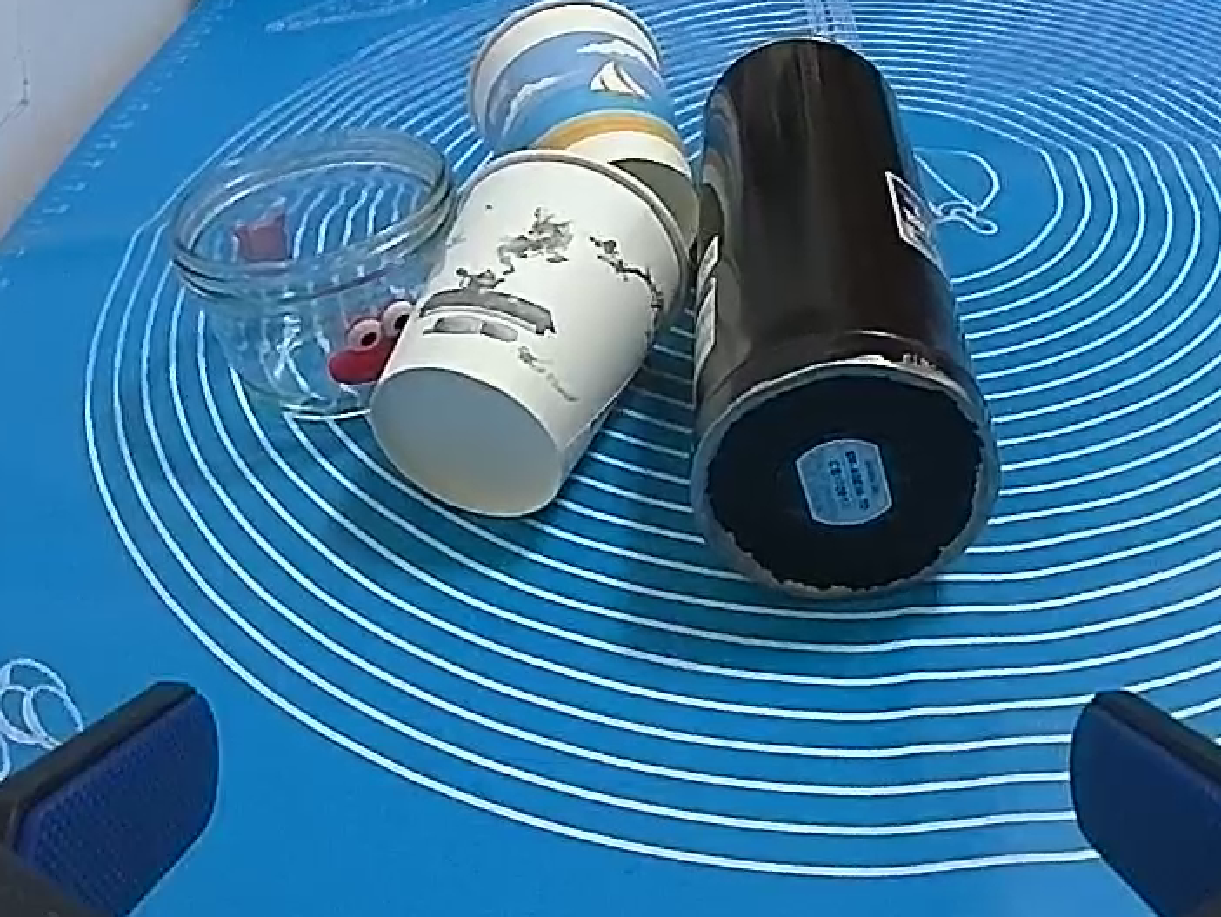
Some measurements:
- Estimate the white paper cup seen at (545, 301)'s real width, not how big it looks in the image. [millimetres] Leave out the unit.
= 56
- Can you estimate how long the white paper cup seen at (545, 301) is? [millimetres] Leave out the unit.
= 99
- I'd like the distance from the camera to the white paper cup seen at (545, 301). [millimetres] Leave out the unit.
= 317
- width of the black cylindrical cup seen at (844, 451)? [millimetres] Leave out the unit.
= 60
- Tell me the distance between the camera and the black cylindrical cup seen at (844, 451). [millimetres] Leave out the unit.
= 278
